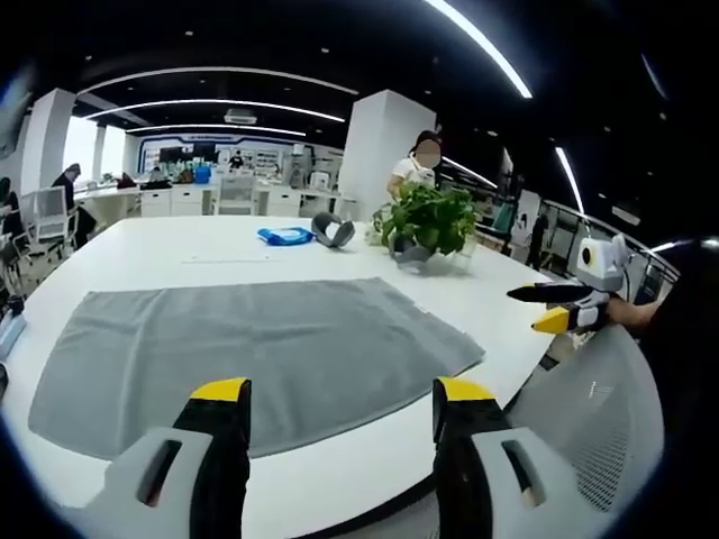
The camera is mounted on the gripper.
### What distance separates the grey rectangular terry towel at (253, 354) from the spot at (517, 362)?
~459 millimetres

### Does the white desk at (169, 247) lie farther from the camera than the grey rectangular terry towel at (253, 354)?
Yes.

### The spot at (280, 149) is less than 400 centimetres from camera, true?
No.

